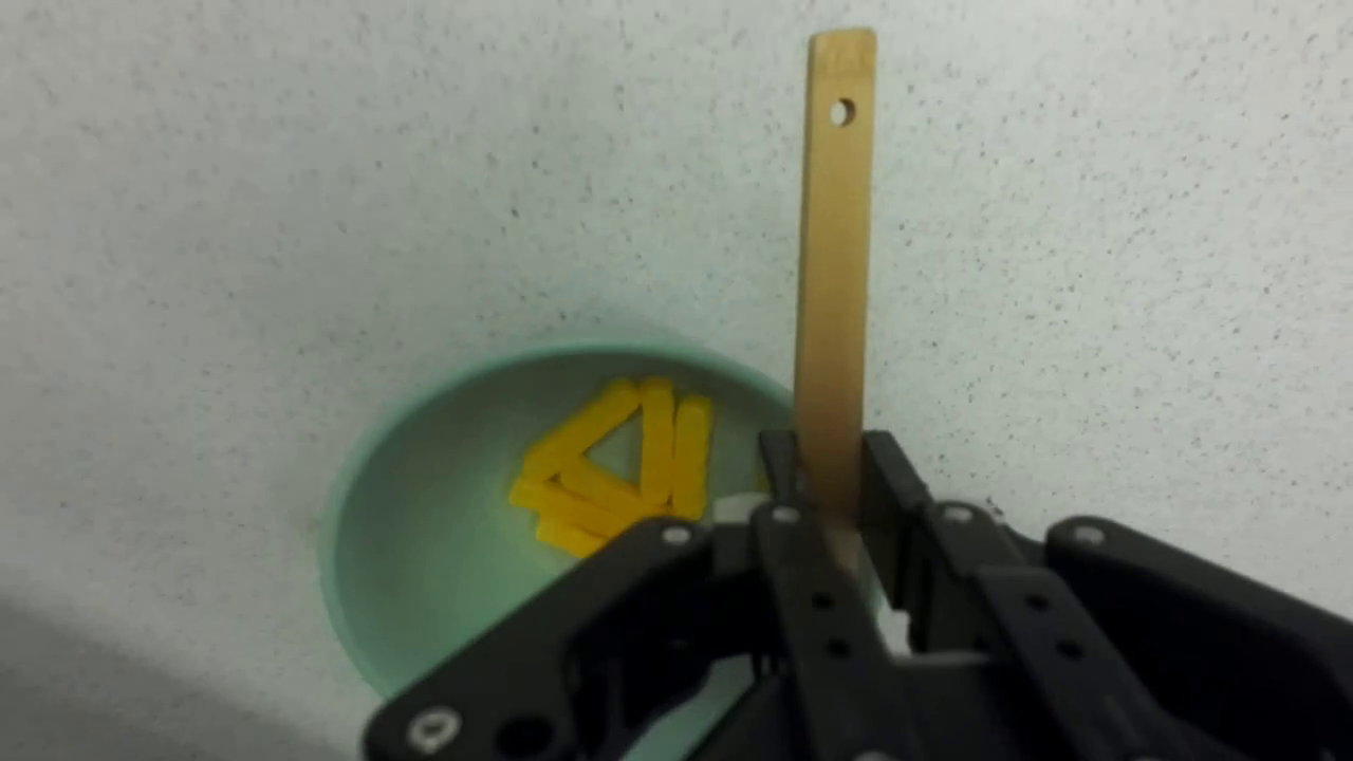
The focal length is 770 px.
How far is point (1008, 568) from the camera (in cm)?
10.6
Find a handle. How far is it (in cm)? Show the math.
Position in the image: (835, 255)
Opposite edges: (799, 273), (868, 275)
Size in the image = √((868 - 799)² + (275 - 273)²) = 69 px
Physical size ≈ 1.4 cm
Distance = focal length · physical size / size in the image = 770 · 1.4 / 69 = 15.6 cm
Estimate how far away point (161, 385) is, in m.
0.29
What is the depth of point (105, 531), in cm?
32.0
